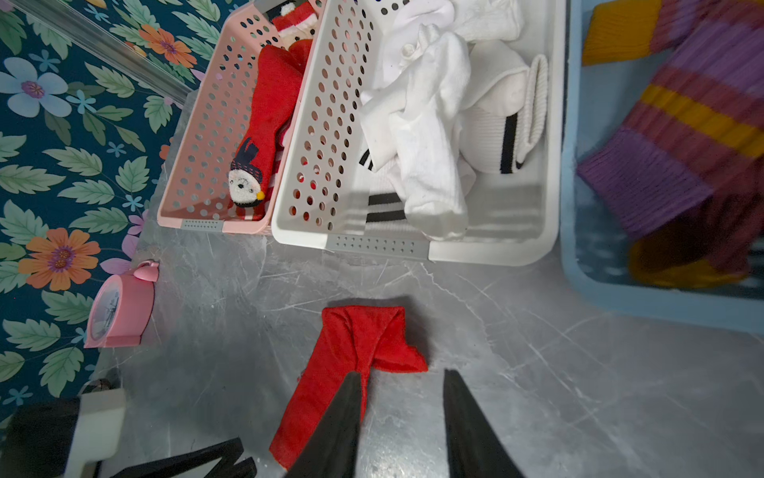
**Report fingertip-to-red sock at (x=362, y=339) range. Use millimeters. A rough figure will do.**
150 millimeters

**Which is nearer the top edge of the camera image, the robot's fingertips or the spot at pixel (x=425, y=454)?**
the robot's fingertips

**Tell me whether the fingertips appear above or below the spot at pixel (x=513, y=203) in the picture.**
below

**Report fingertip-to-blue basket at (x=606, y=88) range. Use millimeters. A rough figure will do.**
255 millimeters

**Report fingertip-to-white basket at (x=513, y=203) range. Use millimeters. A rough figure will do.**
175 millimeters

